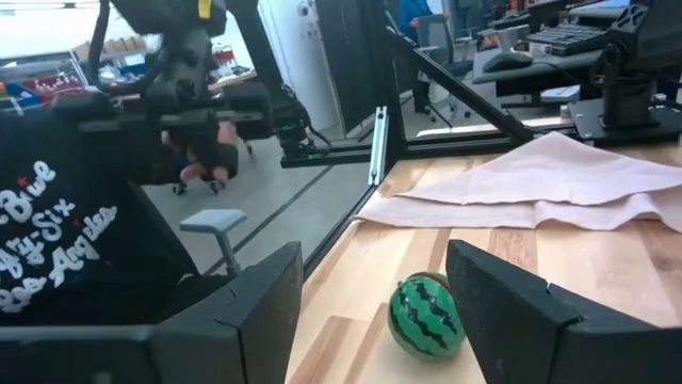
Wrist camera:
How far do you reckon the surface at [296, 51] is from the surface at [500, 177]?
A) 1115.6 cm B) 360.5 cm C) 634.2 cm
B)
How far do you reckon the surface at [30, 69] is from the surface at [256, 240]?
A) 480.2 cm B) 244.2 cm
B)
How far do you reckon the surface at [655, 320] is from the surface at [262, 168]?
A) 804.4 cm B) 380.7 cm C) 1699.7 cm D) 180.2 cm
B)
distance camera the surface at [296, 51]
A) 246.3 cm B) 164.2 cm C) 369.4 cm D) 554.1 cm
C)
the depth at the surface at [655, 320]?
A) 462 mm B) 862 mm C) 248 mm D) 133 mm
C)
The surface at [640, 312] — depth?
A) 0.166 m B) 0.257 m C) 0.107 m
B)
